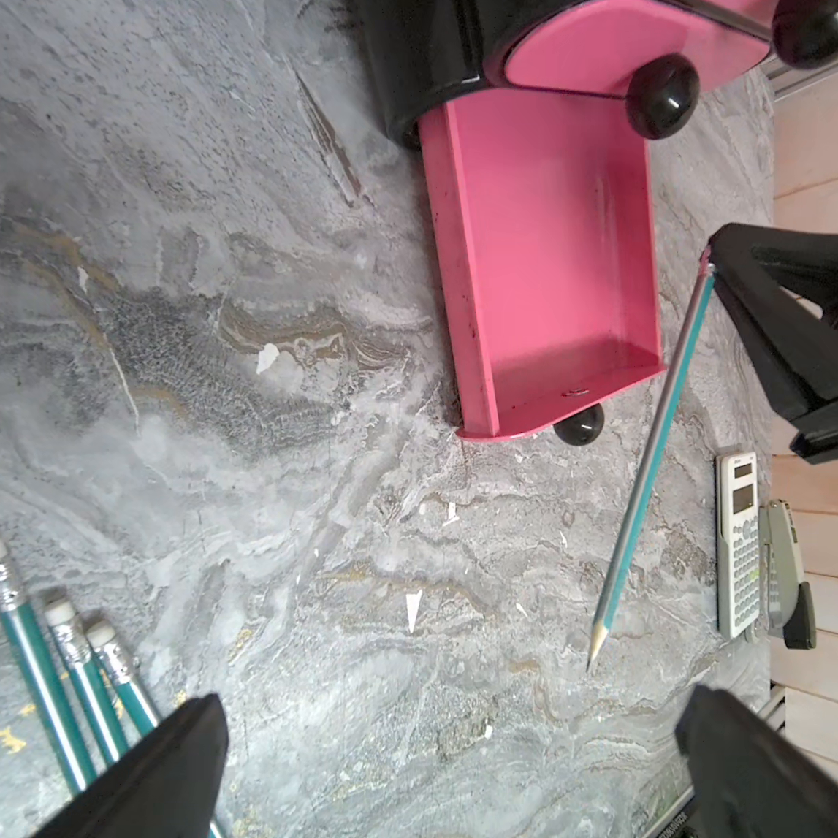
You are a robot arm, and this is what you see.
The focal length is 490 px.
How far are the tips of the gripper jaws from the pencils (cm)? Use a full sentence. The pencils is located 13.5 cm from the end effector's fingertips.
